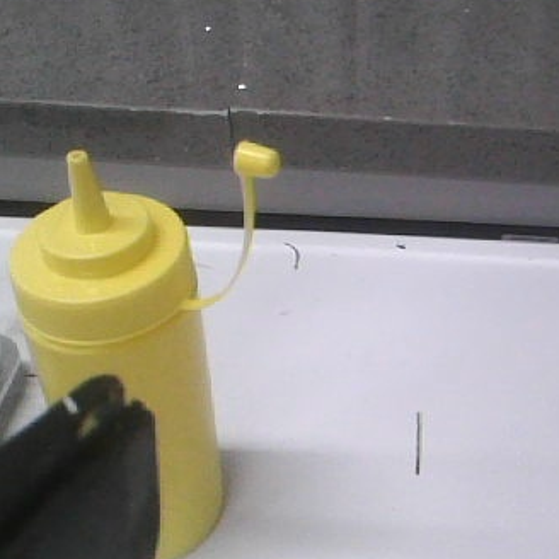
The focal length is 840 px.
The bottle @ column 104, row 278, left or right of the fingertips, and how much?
left 10.3 centimetres

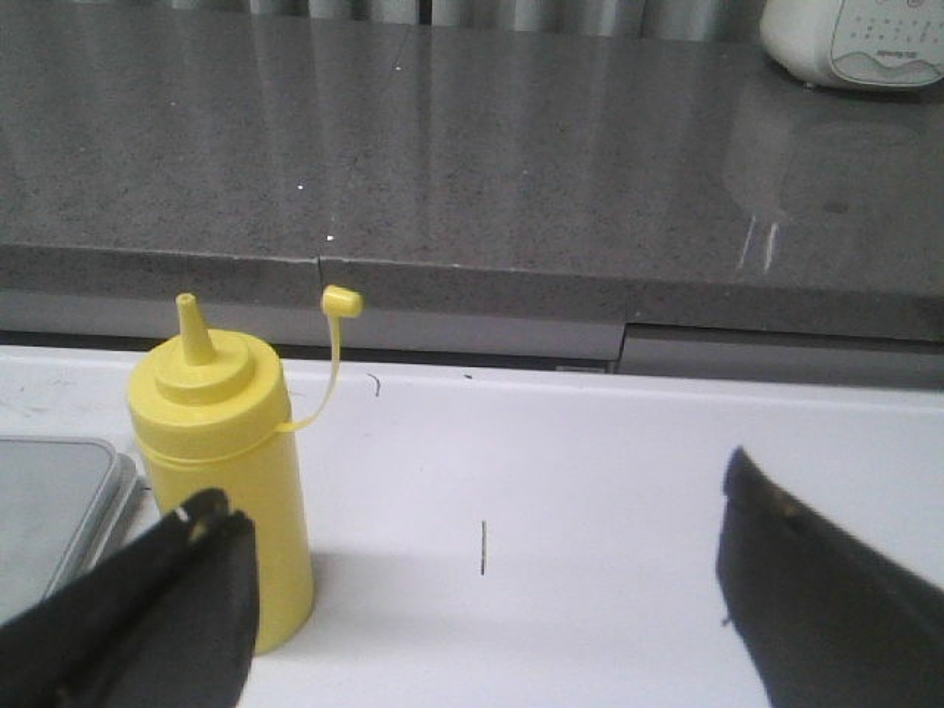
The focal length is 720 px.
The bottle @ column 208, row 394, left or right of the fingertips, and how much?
left 10.3 centimetres

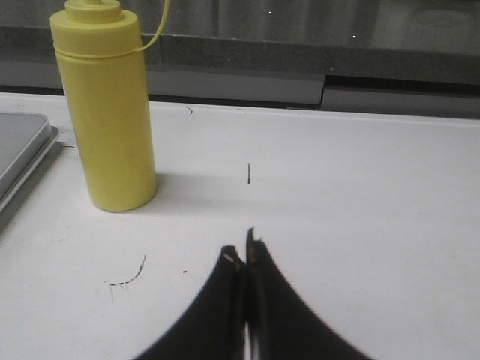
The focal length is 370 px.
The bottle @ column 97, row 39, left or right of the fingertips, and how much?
left 9.8 centimetres

